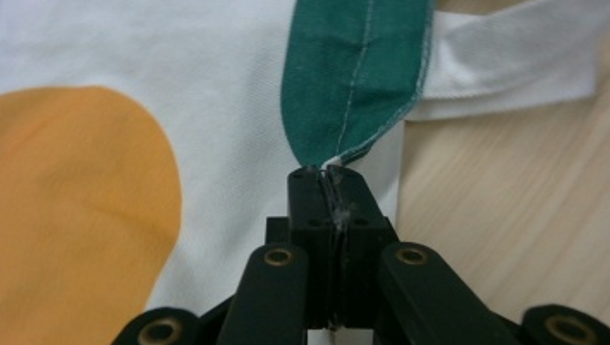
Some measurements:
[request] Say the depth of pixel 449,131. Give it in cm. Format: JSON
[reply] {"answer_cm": 15.2}
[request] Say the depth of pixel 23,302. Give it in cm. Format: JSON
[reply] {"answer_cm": 14.5}
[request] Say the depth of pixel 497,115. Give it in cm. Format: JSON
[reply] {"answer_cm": 15.2}
